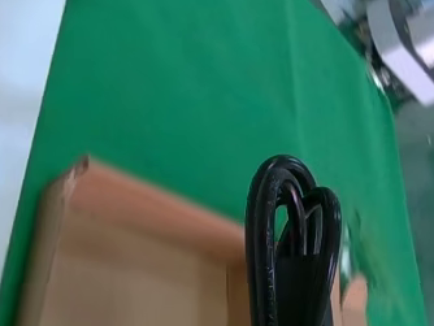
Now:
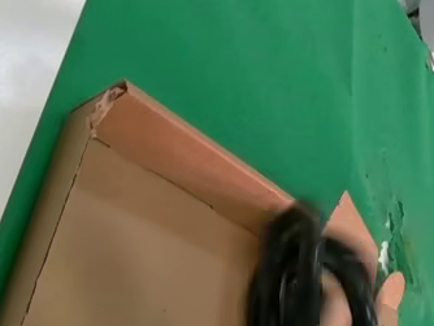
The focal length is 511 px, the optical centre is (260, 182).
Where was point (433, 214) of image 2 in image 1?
[391, 218]
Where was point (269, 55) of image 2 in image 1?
[215, 101]
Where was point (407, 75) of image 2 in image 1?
[350, 93]
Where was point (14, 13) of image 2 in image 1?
out of view
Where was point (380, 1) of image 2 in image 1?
[315, 30]
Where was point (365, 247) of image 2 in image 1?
hidden
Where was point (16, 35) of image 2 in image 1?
out of view
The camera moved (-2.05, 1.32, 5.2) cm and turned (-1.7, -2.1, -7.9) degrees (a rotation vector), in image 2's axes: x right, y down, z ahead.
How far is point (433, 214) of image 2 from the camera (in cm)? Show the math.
Match in image 1: (391, 218)
Lens distortion: small
With the camera's turn undone = (391, 218) rotated by (1.7, 2.1, 7.9) degrees = (406, 222)
Parallax in x = 406 - 433 = -27 px
Pixels from centre = 406 - 260 = 146 px
Depth = (focal length × move right - pixels from centre × move ahead) / parallax = (511 × (-2.05) - 146 × 5.2) / (-27) = (-1047.55 - 759.2) / (-27) = -1806.75 / (-27) = 66.9 cm
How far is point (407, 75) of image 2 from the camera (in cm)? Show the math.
Match in image 1: (350, 93)
Lens distortion: small
With the camera's turn undone = (350, 93) rotated by (1.7, 2.1, 7.9) degrees = (383, 91)
Parallax in x = 383 - 407 = -24 px
Pixels from centre = 383 - 260 = 123 px
Depth = (focal length × move right - pixels from centre × move ahead) / parallax = (511 × (-2.05) - 123 × 5.2) / (-24) = (-1047.55 - 639.6) / (-24) = -1687.15 / (-24) = 70.3 cm
